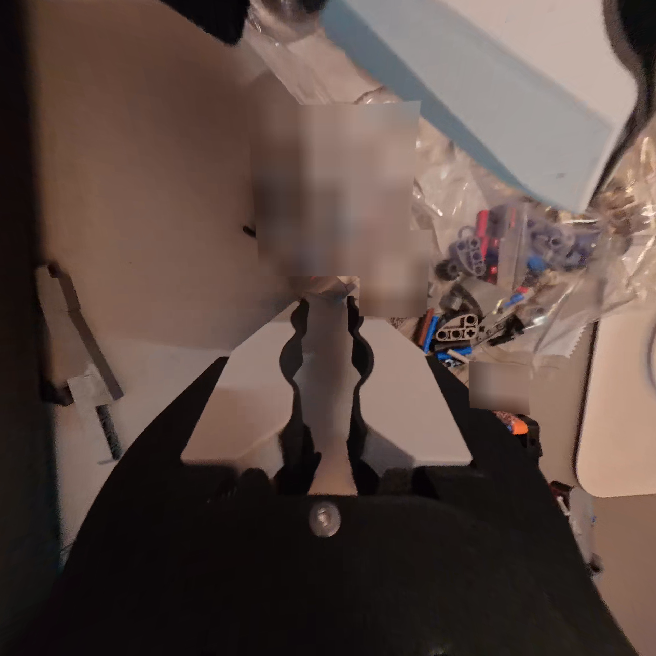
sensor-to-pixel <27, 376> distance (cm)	12.8
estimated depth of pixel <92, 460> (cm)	14.7
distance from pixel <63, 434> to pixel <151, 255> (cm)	10.4
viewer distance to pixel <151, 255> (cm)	14.2
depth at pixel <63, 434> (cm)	14.3
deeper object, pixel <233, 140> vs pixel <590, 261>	pixel <590, 261>
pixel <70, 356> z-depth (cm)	13.5
